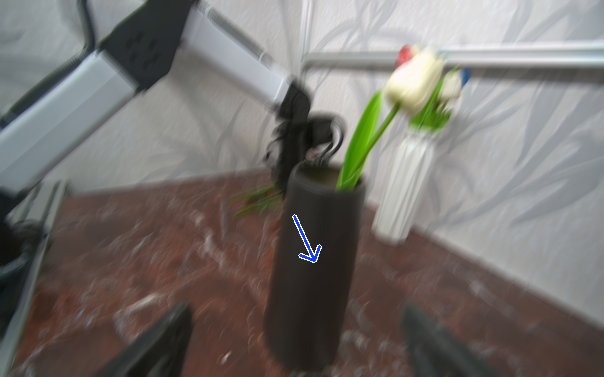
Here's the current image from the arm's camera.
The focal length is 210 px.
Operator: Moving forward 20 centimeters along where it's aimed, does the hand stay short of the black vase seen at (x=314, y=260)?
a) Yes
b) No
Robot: b) No
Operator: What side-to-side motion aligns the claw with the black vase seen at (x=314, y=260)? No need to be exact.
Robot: 2 centimeters to the right
